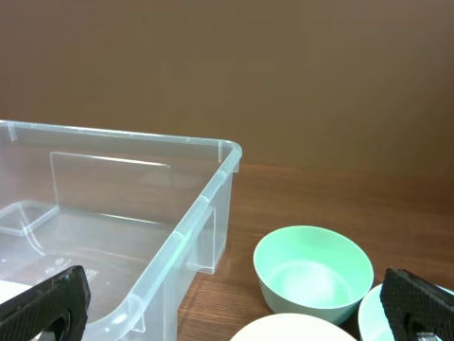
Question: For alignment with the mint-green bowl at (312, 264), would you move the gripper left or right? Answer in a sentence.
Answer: Compared with the jaws, the mint-green bowl at (312, 264) is off to the right.

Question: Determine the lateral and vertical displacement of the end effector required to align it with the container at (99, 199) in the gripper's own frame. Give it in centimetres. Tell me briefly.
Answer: The gripper should go 21.3 cm left and 15.6 cm down.

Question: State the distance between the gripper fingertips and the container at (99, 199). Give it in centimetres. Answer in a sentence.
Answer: The distance separating the container at (99, 199) from the fingertips is 41.3 cm.

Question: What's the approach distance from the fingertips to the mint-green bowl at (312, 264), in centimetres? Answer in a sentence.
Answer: In the gripper's forward direction, the gap from the tips to the mint-green bowl at (312, 264) measures 21.3 cm.

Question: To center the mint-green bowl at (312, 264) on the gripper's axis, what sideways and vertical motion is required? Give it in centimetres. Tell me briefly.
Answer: Shift 8.1 cm right and 18.3 cm down.

